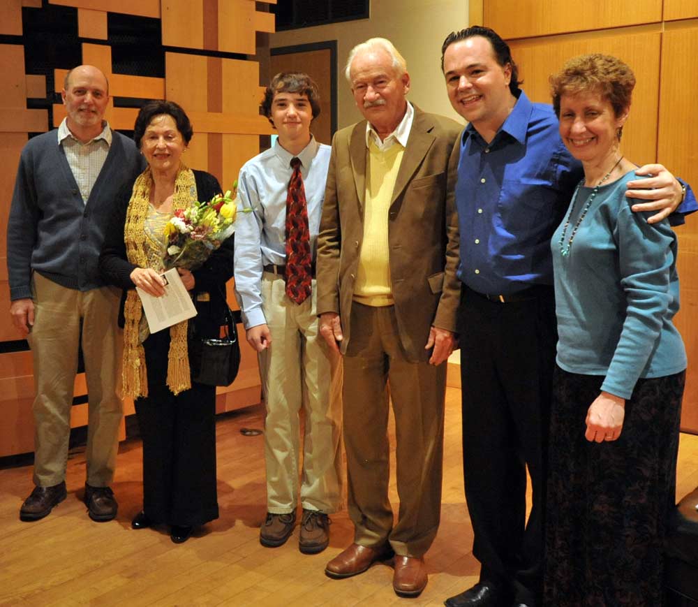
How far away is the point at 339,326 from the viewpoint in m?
3.02

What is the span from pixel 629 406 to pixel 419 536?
1.12 metres

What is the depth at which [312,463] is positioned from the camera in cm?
332

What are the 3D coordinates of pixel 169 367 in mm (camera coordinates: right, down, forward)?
(-706, 250, 3252)

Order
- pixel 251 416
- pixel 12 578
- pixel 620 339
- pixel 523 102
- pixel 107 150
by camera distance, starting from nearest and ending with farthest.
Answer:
pixel 620 339 → pixel 523 102 → pixel 12 578 → pixel 107 150 → pixel 251 416

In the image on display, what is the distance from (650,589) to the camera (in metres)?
2.21

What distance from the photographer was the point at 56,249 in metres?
3.59

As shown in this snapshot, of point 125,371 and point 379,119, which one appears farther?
point 125,371

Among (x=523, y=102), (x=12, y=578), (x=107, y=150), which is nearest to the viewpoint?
(x=523, y=102)

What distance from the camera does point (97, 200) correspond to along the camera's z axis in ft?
11.7

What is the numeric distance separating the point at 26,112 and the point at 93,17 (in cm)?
58

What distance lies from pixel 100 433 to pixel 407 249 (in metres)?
1.77

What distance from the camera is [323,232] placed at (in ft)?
10.0

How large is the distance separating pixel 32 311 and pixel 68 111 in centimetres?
89

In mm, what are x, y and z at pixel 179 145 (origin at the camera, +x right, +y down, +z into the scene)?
(-676, -627, 3279)

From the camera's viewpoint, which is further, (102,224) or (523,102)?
(102,224)

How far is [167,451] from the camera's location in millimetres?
3371

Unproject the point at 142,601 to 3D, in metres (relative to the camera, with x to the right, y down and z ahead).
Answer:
(-0.73, 1.05, 2.90)

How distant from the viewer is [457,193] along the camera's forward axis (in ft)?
8.70

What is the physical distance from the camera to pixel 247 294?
10.5 feet

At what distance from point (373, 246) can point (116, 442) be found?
1668 millimetres

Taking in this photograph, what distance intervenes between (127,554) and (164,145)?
1.62m

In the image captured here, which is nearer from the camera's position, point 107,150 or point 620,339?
point 620,339
